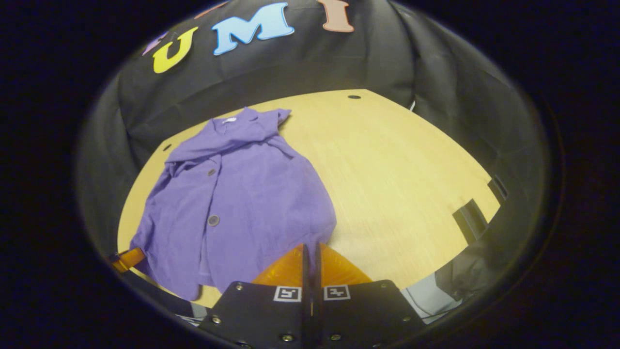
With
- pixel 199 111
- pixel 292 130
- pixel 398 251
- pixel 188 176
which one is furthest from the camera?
pixel 199 111

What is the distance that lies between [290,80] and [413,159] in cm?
59.8

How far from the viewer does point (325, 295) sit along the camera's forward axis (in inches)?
2.37

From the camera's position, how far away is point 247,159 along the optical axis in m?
0.300

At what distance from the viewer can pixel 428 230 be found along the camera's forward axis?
0.572 feet

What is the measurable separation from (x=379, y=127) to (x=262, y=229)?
0.382 m

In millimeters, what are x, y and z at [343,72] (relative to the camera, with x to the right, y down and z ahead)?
(151, -554, 553)

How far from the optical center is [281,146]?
0.302 meters

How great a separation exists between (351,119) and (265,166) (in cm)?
28.7

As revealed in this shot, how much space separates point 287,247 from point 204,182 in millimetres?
226

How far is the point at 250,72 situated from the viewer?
1.546 ft

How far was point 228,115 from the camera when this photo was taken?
0.567 metres

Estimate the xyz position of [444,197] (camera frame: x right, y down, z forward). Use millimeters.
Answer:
(245, 39, 206)

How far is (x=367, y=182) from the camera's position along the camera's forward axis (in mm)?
250

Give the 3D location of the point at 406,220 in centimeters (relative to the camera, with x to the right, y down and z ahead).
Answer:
(14.2, 7.1, 19.3)

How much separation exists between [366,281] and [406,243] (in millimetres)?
136

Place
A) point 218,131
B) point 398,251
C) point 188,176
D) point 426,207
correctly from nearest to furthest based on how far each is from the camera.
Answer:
point 398,251, point 426,207, point 188,176, point 218,131

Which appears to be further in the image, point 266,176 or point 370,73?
point 370,73

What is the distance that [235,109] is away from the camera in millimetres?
590

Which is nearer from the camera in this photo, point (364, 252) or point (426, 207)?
point (364, 252)

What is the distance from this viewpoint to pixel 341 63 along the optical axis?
1.678 ft

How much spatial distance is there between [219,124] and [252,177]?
0.385 m

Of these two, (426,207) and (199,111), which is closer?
(426,207)
